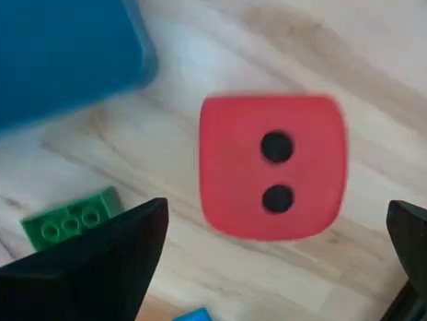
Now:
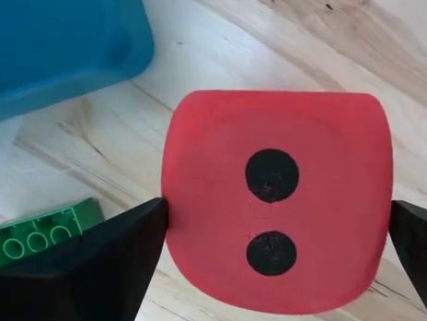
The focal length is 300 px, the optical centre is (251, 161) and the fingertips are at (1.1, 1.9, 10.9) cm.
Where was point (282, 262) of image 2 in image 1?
[284, 203]
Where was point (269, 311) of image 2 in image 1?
[275, 238]
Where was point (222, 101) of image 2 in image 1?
[235, 103]
